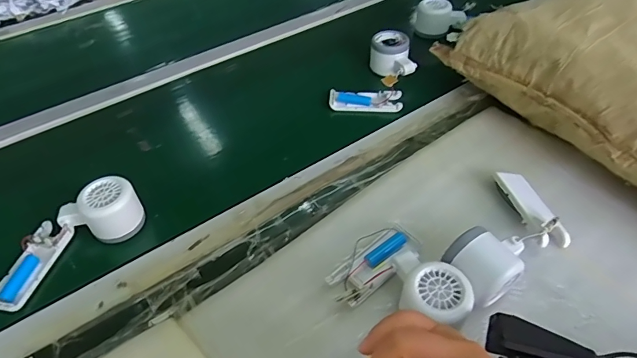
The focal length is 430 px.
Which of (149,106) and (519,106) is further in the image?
(149,106)

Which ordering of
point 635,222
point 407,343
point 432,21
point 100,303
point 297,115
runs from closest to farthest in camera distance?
point 407,343 → point 100,303 → point 635,222 → point 297,115 → point 432,21

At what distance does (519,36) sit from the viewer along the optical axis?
0.516 meters

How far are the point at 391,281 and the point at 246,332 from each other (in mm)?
145

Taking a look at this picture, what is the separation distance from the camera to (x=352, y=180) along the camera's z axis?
0.523 meters

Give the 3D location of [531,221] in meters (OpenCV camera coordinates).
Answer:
(0.219, 0.043, 0.447)

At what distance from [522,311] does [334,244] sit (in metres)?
0.189

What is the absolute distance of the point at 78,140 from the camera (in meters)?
0.597

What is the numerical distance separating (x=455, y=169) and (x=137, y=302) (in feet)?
1.264

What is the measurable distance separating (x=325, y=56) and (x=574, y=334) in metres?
0.506

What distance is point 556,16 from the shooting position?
49.6cm

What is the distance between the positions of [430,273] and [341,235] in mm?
113

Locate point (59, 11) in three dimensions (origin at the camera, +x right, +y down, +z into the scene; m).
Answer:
(-0.531, -0.344, 0.848)

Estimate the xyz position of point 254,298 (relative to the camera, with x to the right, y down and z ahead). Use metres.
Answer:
(-0.063, 0.116, 0.421)

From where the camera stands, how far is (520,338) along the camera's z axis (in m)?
0.322

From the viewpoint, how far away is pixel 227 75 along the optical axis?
2.269 feet

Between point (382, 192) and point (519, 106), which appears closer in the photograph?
point (382, 192)

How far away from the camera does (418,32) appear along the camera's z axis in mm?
757

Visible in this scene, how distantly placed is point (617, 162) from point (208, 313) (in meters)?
0.456

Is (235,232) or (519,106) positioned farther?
(519,106)

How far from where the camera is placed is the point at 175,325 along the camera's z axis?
1.318ft

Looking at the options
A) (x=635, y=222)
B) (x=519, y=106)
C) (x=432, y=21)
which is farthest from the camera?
(x=432, y=21)

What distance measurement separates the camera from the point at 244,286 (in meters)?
0.429
